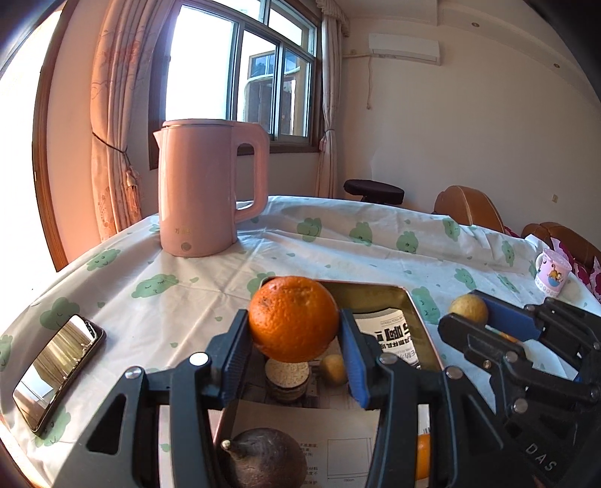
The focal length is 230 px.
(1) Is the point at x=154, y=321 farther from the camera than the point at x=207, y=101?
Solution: Nope.
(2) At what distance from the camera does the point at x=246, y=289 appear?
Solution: I'd estimate 10.9 inches.
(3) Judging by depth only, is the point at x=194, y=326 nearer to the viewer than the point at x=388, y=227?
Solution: Yep.
